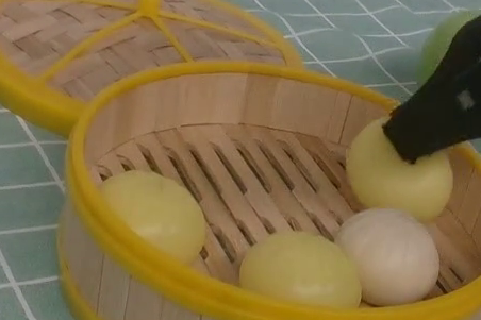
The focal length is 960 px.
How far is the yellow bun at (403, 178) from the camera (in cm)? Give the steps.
Physical span ≈ 5.9 cm
Edges: (349, 148), (447, 202)
Span in the image = √((447 - 349)² + (202 - 148)²) = 112 px
Distance = focal length × physical span / span in the image = 960 × 5.9 / 112 = 50.6 cm
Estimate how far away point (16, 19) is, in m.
0.611
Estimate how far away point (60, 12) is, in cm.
62.2
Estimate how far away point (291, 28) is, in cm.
74.9
